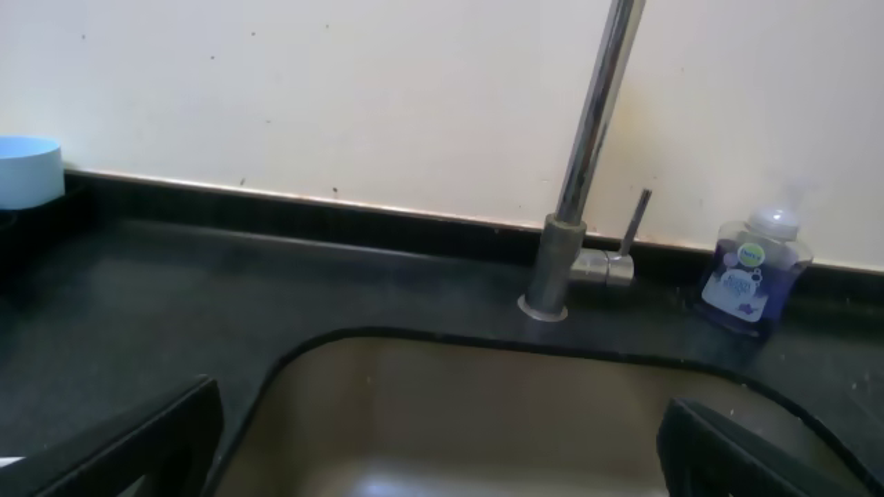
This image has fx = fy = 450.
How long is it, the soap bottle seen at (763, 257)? Maybe 0.125 meters.
